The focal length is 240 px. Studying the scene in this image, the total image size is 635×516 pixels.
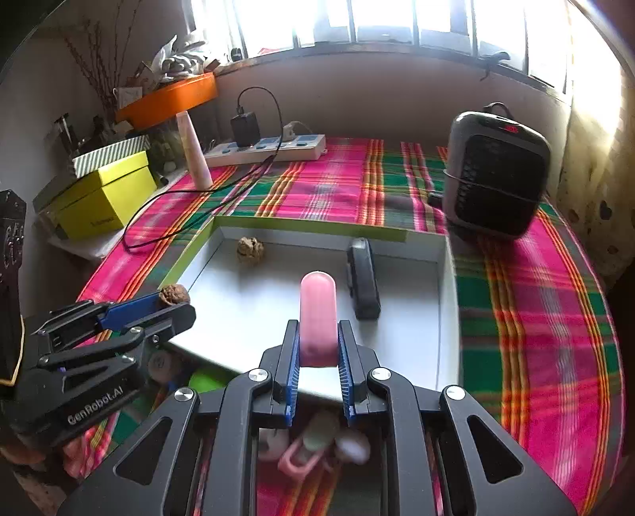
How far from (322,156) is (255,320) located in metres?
0.32

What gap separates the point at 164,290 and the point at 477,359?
239 millimetres

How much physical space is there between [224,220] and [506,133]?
1.005 feet

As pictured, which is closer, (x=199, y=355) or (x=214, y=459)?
(x=214, y=459)

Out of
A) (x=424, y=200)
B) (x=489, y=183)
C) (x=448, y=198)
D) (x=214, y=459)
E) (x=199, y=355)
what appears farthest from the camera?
(x=424, y=200)

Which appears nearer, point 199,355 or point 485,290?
point 199,355

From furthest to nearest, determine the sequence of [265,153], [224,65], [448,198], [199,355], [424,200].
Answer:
[224,65]
[265,153]
[424,200]
[448,198]
[199,355]

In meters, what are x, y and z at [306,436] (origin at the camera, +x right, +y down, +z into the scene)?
(-0.005, 0.099, 0.118)

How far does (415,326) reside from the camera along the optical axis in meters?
0.18

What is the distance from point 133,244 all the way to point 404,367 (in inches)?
15.62

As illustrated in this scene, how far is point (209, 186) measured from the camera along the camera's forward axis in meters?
0.39

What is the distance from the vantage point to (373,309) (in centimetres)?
17.3

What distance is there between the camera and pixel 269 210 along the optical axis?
1.002 ft

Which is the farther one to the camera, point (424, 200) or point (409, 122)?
point (409, 122)

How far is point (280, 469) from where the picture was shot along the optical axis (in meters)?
0.11

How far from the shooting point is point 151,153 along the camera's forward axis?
18.91 inches

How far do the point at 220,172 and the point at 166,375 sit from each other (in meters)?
0.39

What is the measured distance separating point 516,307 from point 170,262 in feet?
1.26

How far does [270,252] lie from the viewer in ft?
0.82

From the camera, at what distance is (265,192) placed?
339 millimetres

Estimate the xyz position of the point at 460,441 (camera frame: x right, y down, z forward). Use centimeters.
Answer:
(3.9, 4.7, 4.4)

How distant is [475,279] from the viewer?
0.20 metres

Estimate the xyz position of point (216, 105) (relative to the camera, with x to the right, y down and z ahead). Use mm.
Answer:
(-273, -442, 526)
